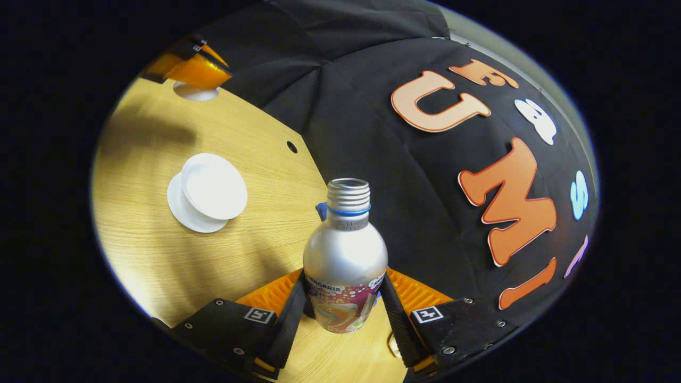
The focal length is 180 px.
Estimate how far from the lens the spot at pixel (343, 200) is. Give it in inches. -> 3.7 in
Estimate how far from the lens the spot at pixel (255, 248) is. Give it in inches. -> 9.3 in
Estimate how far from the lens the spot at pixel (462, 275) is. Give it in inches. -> 13.8 in
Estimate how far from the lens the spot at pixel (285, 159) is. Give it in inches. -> 19.1 in
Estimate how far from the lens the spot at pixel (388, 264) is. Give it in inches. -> 19.0 in
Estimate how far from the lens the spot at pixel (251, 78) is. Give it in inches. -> 19.0 in
